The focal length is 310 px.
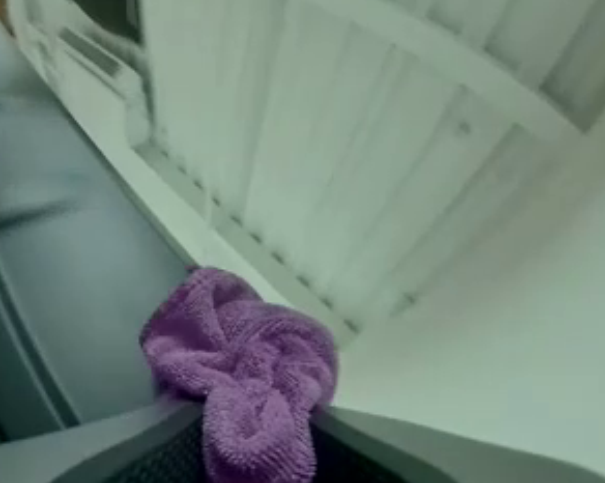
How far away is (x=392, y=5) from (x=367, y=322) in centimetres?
179.6

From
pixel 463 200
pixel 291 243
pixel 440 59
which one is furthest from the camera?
pixel 291 243

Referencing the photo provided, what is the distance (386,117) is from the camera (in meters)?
1.327

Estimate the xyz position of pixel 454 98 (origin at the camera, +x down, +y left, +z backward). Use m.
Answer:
(-0.548, -0.596, -1.113)

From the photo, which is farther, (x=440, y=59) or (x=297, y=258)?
(x=297, y=258)

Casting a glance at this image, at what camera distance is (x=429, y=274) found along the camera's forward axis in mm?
1589

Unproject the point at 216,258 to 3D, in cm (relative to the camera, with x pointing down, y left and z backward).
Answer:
(14.4, 74.5, -263.5)

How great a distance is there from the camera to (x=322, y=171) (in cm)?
170.8

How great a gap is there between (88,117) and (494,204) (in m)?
3.514

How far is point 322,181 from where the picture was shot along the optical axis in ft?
5.721

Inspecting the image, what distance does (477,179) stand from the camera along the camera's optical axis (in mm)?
1213

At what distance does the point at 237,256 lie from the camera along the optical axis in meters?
2.407

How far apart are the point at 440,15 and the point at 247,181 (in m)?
1.548

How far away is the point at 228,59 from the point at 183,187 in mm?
1270

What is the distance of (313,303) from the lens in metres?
2.334

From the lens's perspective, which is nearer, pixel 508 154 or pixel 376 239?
pixel 508 154

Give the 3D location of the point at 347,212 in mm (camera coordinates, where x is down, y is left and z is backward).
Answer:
(-162, -249, -1746)

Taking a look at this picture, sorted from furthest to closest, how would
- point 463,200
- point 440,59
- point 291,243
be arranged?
point 291,243 > point 463,200 > point 440,59

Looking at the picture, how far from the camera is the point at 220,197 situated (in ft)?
8.161

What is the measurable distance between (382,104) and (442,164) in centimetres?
36.4

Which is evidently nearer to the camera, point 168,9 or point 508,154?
point 508,154

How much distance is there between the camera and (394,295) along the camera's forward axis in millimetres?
1819

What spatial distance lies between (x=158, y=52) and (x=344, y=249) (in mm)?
1991
